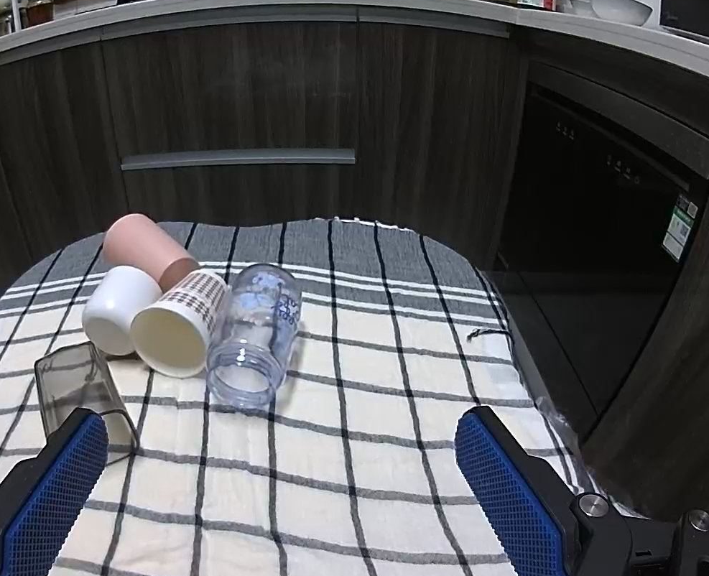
**Compute the depth of the spot at pixel (119, 510) in camera coordinates. Reply in plain English.**
From where the picture was taken, the spot at pixel (119, 510) is about 9.8 inches away.

**How far do you reckon the spot at pixel (594, 383) is from the spot at pixel (498, 347)? Reply in plain English.**
The direct distance between the spot at pixel (594, 383) and the spot at pixel (498, 347) works out to 17.2 inches.

**The spot at pixel (300, 20) and the spot at pixel (350, 217): which one is nearer to the camera? Reply in plain English.**
Of the spot at pixel (300, 20) and the spot at pixel (350, 217), the camera is closer to the spot at pixel (300, 20).

**depth from camera for the spot at pixel (594, 383)
Reply in plain English.**
The estimated depth of the spot at pixel (594, 383) from the camera is 28.2 inches.

**Is the spot at pixel (498, 347) nearer than 27 inches to the camera or not? Return a boolean.**
True

